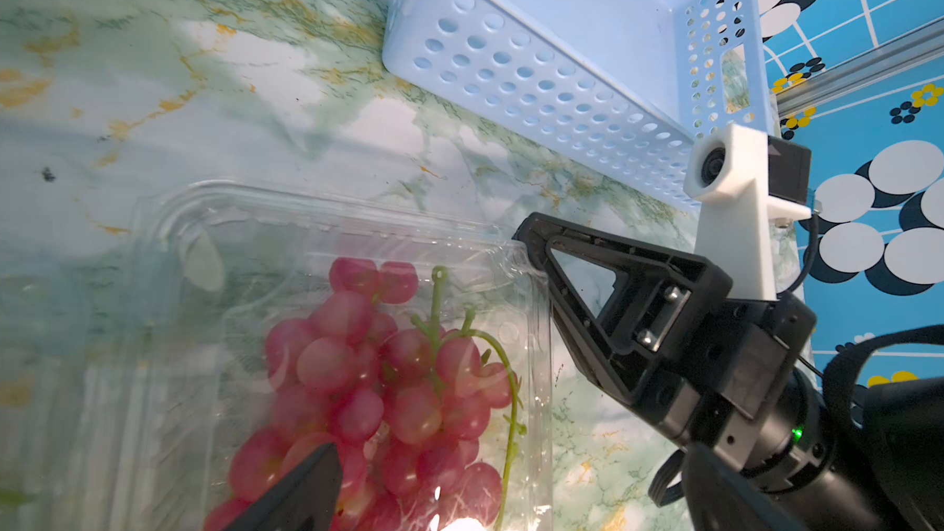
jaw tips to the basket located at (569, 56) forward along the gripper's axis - 12.9 cm
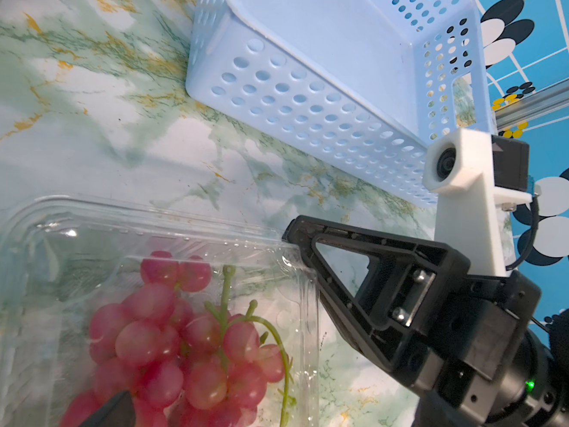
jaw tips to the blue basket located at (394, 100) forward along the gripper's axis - 34.6 cm
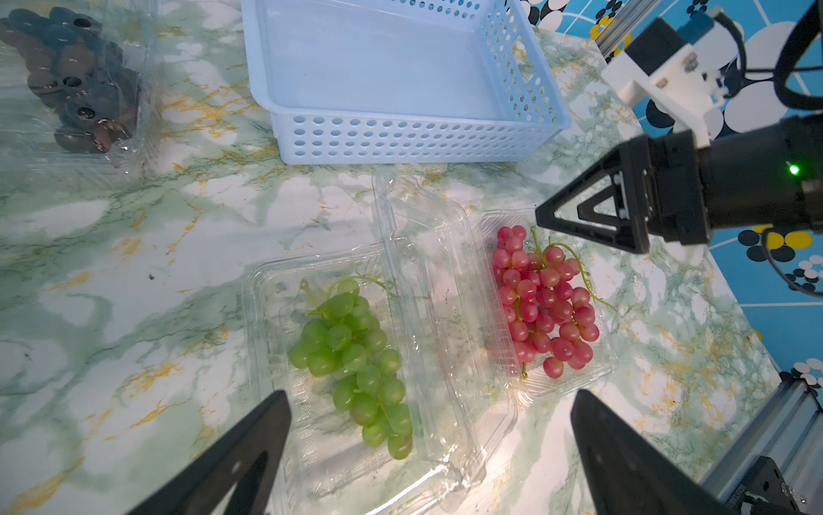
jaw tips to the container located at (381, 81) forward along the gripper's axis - 35.3 cm
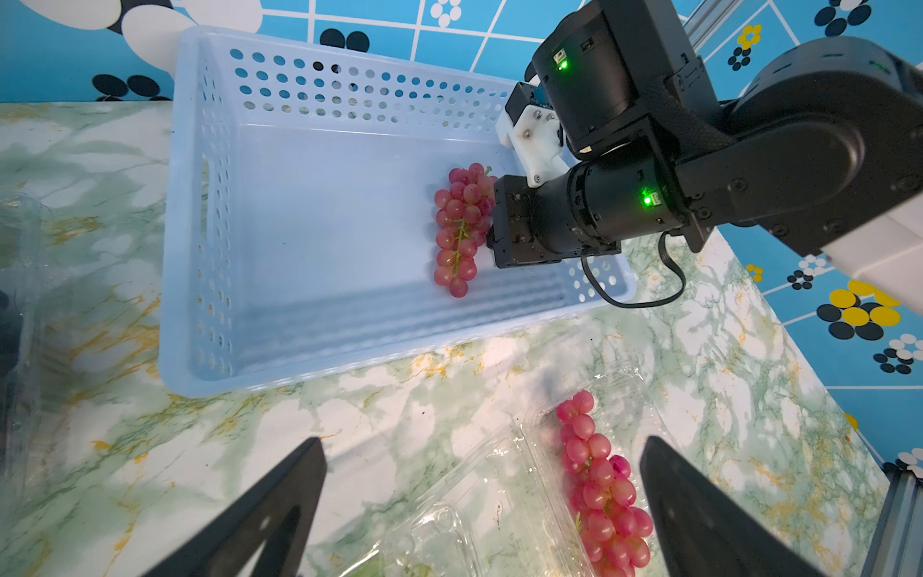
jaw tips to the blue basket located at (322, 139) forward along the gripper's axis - 29.6 cm
